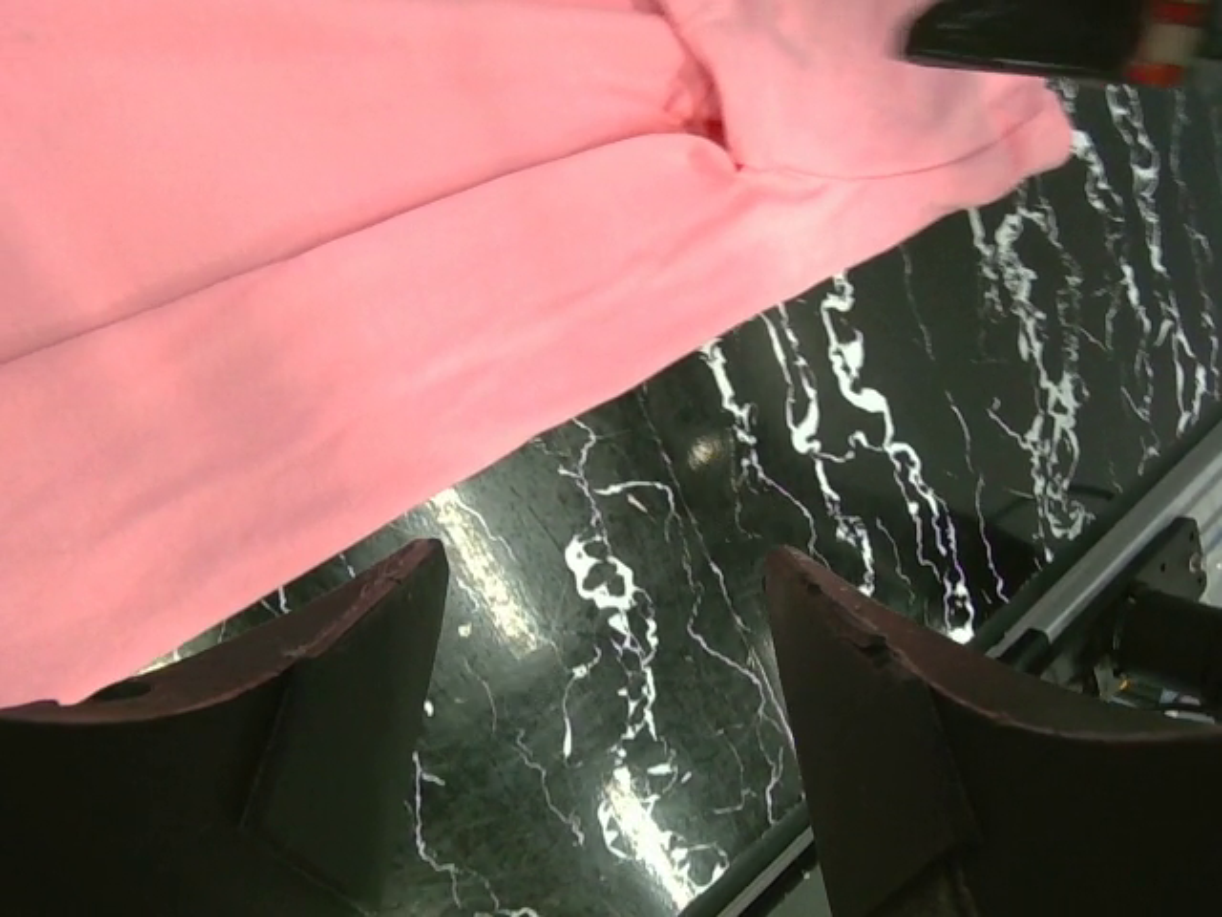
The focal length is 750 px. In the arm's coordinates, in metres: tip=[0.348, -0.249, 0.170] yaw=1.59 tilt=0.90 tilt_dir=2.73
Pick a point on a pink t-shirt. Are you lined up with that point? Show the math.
Pink t-shirt: pixel (333, 247)
Where the gripper would land if lowered straight down: (421, 487)
Error right in the picture ~ -0.031 m
Error up in the picture ~ 0.085 m
Picture right, in the arm's axes = (cos(yaw), sin(yaw)) = (cos(1.59), sin(1.59)) = (-0.019, 1.000)
Picture up, in the arm's axes = (-sin(yaw), cos(yaw)) = (-1.000, -0.019)
Move = error right * picture right + error up * picture up = -0.031 * (-0.019, 1.000) + 0.085 * (-1.000, -0.019) = (-0.084, -0.033) m
Target = tip + move = (0.348, -0.249) + (-0.084, -0.033) = (0.264, -0.282) m
Distance to move = sqrt((-0.084)**2 + (-0.033)**2) = 0.090 m
Lined up (within 0.02 m)? 0.090 >= 0.02, so no
